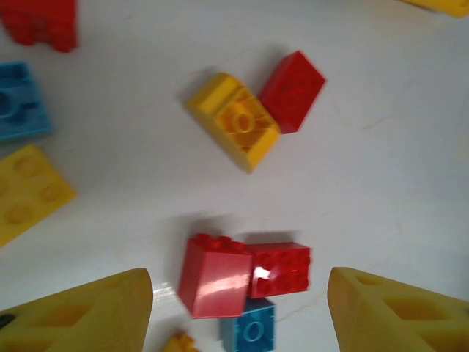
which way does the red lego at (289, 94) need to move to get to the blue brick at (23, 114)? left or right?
left

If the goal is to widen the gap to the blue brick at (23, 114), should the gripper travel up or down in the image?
down

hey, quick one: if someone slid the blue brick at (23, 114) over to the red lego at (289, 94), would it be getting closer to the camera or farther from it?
farther

